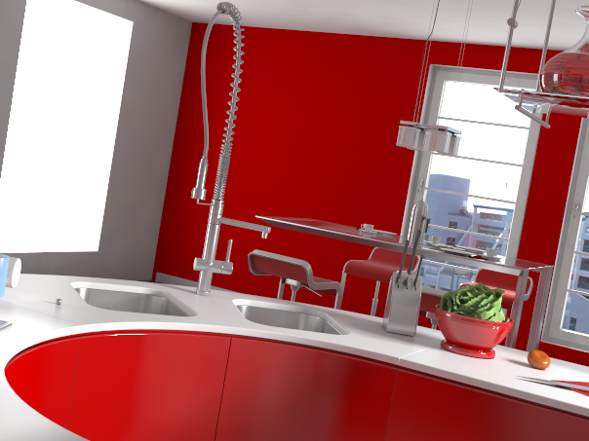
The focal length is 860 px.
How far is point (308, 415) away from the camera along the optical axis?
2381 millimetres

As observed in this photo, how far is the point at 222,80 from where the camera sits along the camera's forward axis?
27.3 feet

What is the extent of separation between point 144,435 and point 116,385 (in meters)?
0.18

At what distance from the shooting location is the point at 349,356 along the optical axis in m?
2.36

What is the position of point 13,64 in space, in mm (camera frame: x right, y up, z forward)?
(-2153, 1194, 6540)

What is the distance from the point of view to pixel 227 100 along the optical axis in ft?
27.2

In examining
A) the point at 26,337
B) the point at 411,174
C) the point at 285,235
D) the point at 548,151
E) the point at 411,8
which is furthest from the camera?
the point at 285,235

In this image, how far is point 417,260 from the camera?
21.0 ft

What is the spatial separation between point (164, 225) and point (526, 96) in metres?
6.54

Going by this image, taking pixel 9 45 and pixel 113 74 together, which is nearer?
pixel 9 45

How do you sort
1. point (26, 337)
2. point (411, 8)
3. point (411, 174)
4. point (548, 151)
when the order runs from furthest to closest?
1. point (411, 174)
2. point (548, 151)
3. point (411, 8)
4. point (26, 337)

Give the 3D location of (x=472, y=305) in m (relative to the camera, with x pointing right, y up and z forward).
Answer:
(0.51, -0.25, 2.52)

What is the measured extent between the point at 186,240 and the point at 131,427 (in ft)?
20.6

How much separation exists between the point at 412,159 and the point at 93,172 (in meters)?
2.89

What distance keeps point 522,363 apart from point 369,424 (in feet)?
1.70

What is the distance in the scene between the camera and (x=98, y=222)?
7.83 m

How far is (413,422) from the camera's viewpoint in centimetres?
229

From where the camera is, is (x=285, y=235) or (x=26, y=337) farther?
(x=285, y=235)

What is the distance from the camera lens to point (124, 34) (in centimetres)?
775

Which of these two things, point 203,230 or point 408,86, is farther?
point 203,230

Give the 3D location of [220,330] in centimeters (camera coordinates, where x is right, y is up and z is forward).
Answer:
(-20, -30, 233)

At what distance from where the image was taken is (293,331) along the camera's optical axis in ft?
7.96

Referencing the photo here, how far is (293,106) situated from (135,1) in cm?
171
